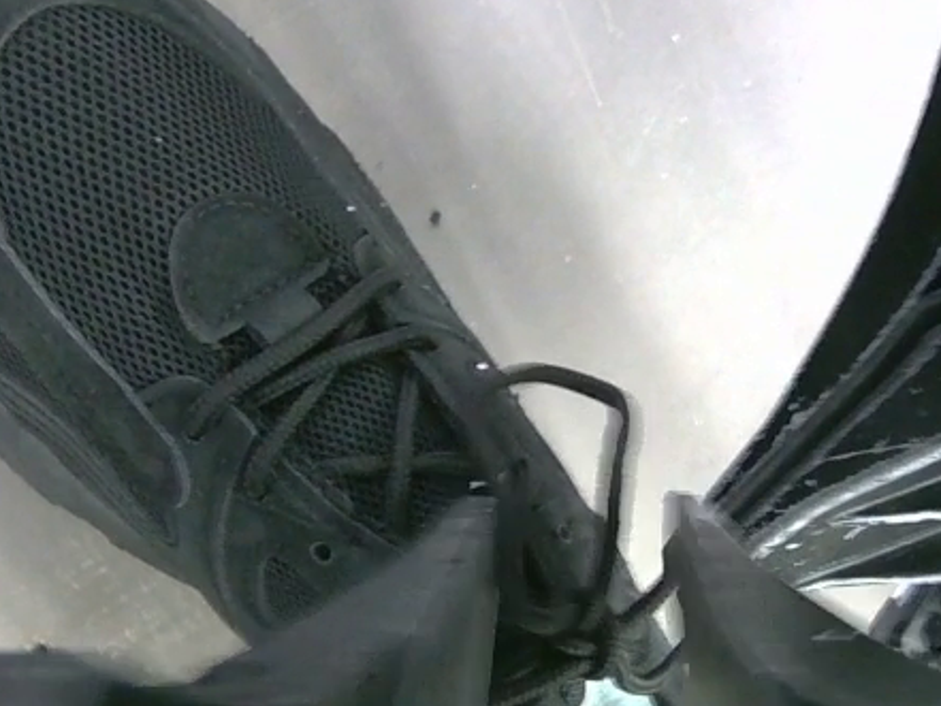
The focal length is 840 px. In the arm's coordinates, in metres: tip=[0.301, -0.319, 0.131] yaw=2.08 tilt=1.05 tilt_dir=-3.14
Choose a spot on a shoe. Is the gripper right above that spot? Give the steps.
Shoe: at (161, 289)
Spot straight below the gripper: (531, 508)
Offset right in the picture ≈ -0.059 m
Offset up in the picture ≈ 0.040 m
Picture right, in the arm's axes = (cos(yaw), sin(yaw)) = (cos(2.08), sin(2.08)) = (-0.487, 0.873)
Picture up, in the arm's axes = (-sin(yaw), cos(yaw)) = (-0.873, -0.487)
Move = offset right × picture right + offset up × picture up = -0.059 × (-0.487, 0.873) + 0.040 × (-0.873, -0.487) = (-0.006, -0.071) m
Target = tip + move = (0.301, -0.319) + (-0.006, -0.071) = (0.295, -0.390) m
Distance to move = √((-0.006)² + (-0.071)²) = 0.071 m
Lined up (within 0.02 m)? 0.071 ≥ 0.02, so no
